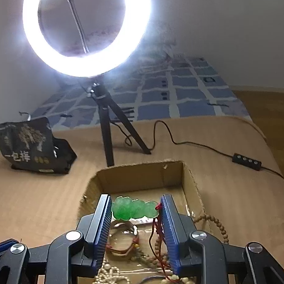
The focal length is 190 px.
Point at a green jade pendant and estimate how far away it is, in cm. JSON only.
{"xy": [132, 208], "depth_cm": 11.5}
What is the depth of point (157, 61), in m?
1.015
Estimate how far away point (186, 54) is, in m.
1.353
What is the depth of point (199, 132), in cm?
49.0
